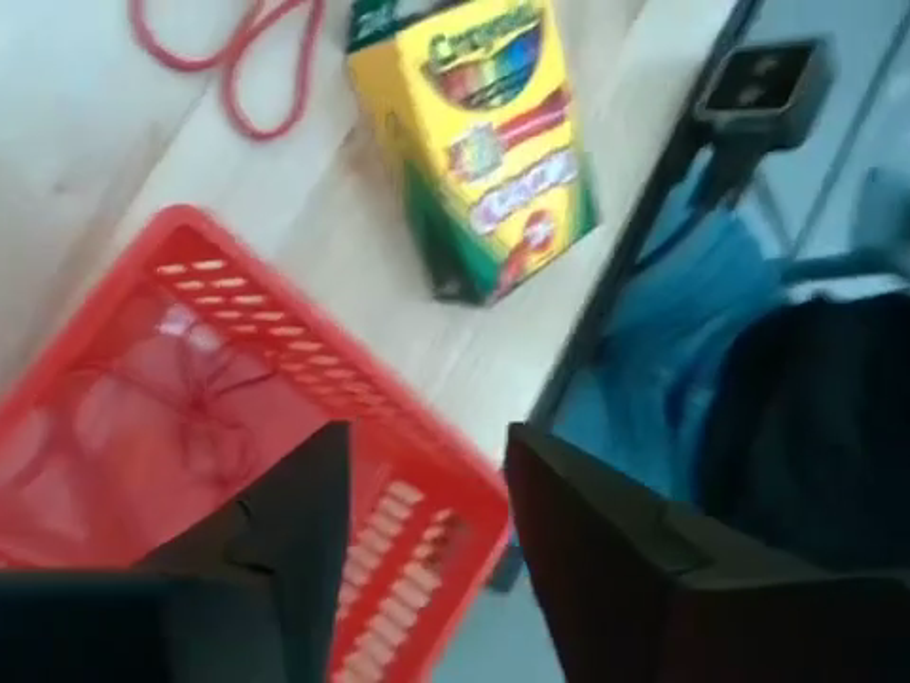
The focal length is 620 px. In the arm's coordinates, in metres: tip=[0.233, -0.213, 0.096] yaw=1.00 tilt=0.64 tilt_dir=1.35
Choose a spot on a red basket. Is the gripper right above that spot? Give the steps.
Red basket: pixel (196, 340)
Where the gripper would land: (221, 369)
Error right in the picture ≈ -0.008 m
Error up in the picture ≈ 0.009 m
Picture right, in the arm's axes = (cos(yaw), sin(yaw)) = (cos(1.00), sin(1.00)) = (0.540, 0.841)
Picture up, in the arm's axes = (-sin(yaw), cos(yaw)) = (-0.841, 0.540)
Move = error right * picture right + error up * picture up = -0.008 * (0.540, 0.841) + 0.009 * (-0.841, 0.540) = (-0.012, -0.002) m
Goal = tip + move = (0.233, -0.213) + (-0.012, -0.002) = (0.221, -0.215) m
Distance to move = sqrt((-0.012)^2 + (-0.002)^2) = 0.012 m
Lined up (within 0.02 m)? 0.012 < 0.02, so yes
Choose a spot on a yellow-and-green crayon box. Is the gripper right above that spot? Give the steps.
Yellow-and-green crayon box: pixel (457, 67)
Where the gripper would land: (221, 369)
Error right in the picture ≈ 0.070 m
Error up in the picture ≈ 0.095 m
Picture right, in the arm's axes = (cos(yaw), sin(yaw)) = (cos(1.00), sin(1.00)) = (0.540, 0.841)
Picture up, in the arm's axes = (-sin(yaw), cos(yaw)) = (-0.841, 0.540)
Move = error right * picture right + error up * picture up = 0.070 * (0.540, 0.841) + 0.095 * (-0.841, 0.540) = (-0.042, 0.110) m
Goal = tip + move = (0.233, -0.213) + (-0.042, 0.110) = (0.191, -0.103) m
Distance to move = sqrt((-0.042)^2 + 0.110^2) = 0.118 m
Lined up (within 0.02 m)? 0.118 >= 0.02, so no
